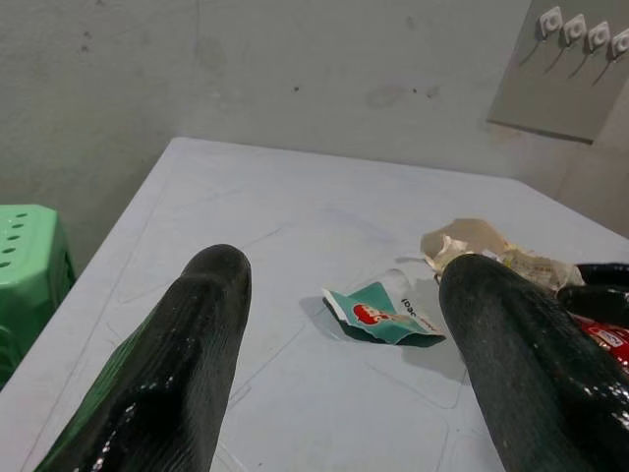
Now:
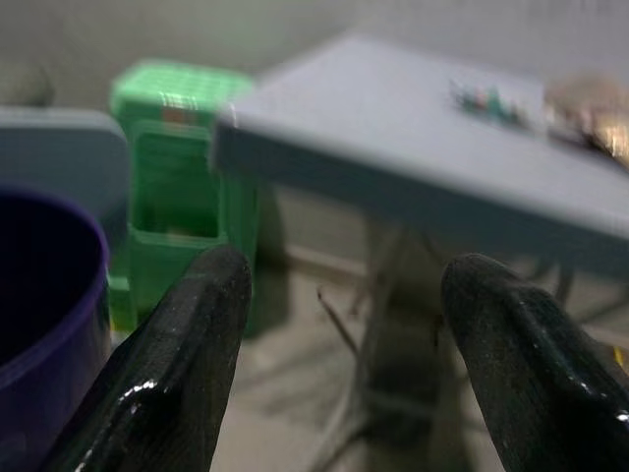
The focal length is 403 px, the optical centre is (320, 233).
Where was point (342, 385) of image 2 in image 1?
out of view
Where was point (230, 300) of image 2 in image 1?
on the gripper
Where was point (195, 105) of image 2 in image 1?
out of view
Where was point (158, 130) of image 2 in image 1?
out of view
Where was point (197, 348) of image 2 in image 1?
on the gripper
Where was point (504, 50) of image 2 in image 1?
[353, 140]
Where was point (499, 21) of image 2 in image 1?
[343, 112]
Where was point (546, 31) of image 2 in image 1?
[390, 119]
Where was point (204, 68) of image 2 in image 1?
out of view
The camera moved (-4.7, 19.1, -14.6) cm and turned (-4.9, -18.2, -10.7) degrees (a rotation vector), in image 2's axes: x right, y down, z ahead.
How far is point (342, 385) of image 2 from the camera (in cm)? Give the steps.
Same point in image 1: out of view, so can't triangulate
Depth by eye ≈ 99.5 cm
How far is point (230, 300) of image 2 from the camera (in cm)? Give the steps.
Same point in image 1: it moves with the camera, so can't triangulate
Depth by eye ≈ 7.9 cm
